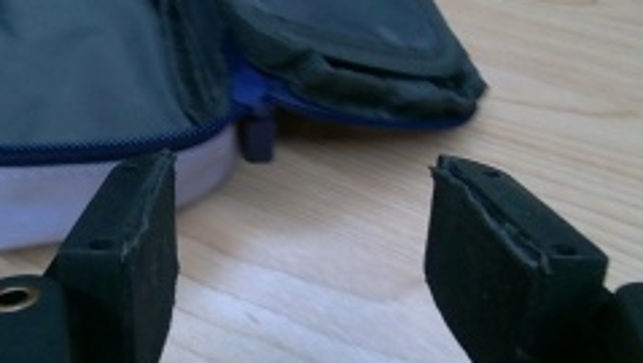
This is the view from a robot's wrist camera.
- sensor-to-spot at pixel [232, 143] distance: 7 inches
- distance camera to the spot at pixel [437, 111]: 7 inches
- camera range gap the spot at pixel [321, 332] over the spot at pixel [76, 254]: 4 inches
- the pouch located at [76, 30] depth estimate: 8 inches
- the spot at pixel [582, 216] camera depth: 8 inches
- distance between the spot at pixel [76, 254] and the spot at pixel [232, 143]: 4 inches
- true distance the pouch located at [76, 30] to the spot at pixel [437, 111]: 5 inches
